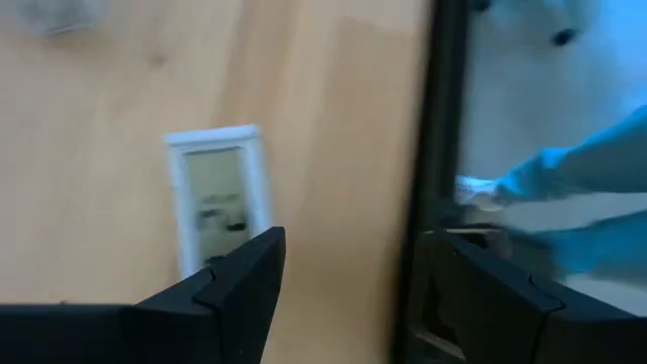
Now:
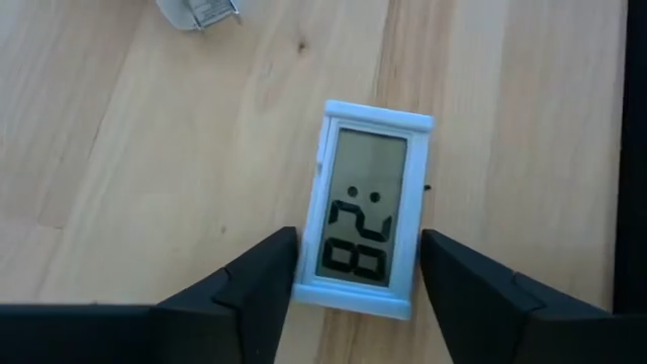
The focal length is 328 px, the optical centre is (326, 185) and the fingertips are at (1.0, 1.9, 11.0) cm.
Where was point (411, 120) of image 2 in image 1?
[240, 132]
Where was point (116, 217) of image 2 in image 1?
out of view
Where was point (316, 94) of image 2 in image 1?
[169, 108]
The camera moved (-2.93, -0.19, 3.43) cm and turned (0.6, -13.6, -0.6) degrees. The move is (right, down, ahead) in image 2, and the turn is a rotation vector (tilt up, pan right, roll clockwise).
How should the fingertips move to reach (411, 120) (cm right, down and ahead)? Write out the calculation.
In image 1: (240, 132)
Lens distortion: small
Corrected for the turn = (240, 132) rotated by (-0.6, 13.6, 0.6) degrees = (320, 137)
Disparity in x = 320 - 411 = -91 px
Pixels from centre = 320 - 326 = -6 px
Depth = (focal length * move right - pixels from centre * move ahead) / disparity = (328 * (-2.93) - (-6) * 3.43) / (-91) = (-961.04 - (-20.58)) / (-91) = -940.46 / (-91) = 10.3 cm
Right of the camera = (x - centre x) * depth / focal length = (411 - 326) * 10.3 / 328 = 2.7 cm
Down from the camera = (y - centre y) * depth / focal length = (120 - 185) * 10.3 / 328 = -2.0 cm
From the fingertips = (right, down, depth) - fingertips = (2.7, -2.0, 10.3) - (1.0, 1.9, 11.0) = (1.7, -3.9, -0.7) cm
Between the fingers? no
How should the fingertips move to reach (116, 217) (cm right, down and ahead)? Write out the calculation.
In image 1: out of view, so can't triangulate
Depth by eye ~ 10.9 cm
Right of the camera = (x - centre x) * depth / focal length = (116 - 326) * 10.9 / 328 = -7.0 cm
Down from the camera = (y - centre y) * depth / focal length = (217 - 185) * 10.9 / 328 = 1.1 cm
From the fingertips = (right, down, depth) - fingertips = (-7.0, 1.1, 10.9) - (1.0, 1.9, 11.0) = (-8.0, -0.8, -0.1) cm
Between the fingers? no
